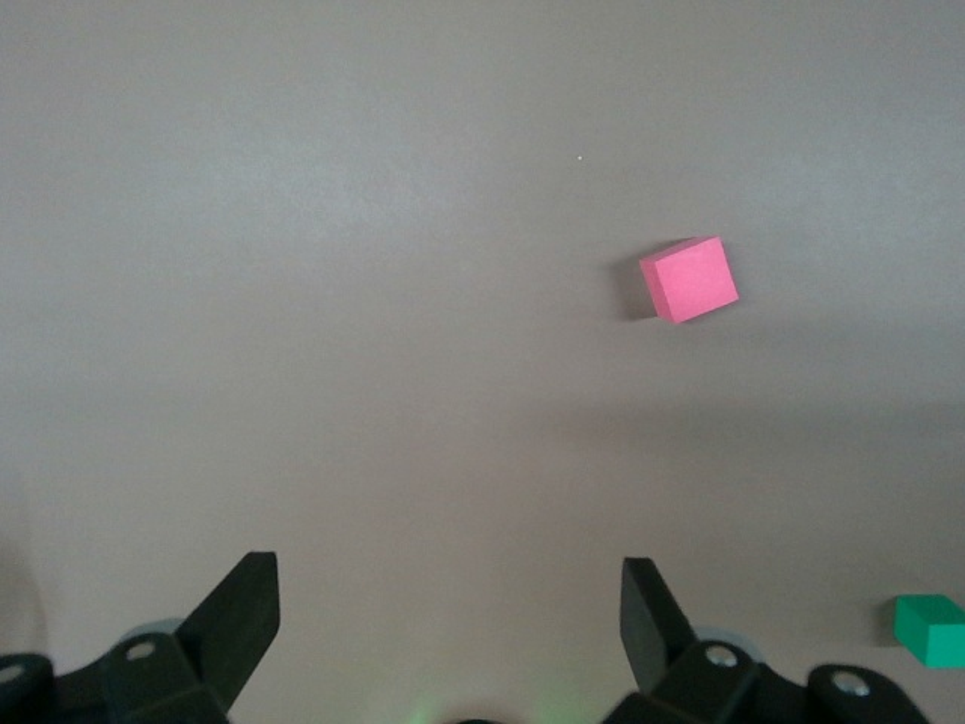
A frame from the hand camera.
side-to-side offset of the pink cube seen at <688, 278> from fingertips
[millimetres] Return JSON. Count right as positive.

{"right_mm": 186}

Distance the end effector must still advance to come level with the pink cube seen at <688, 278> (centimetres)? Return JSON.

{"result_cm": 35.8}

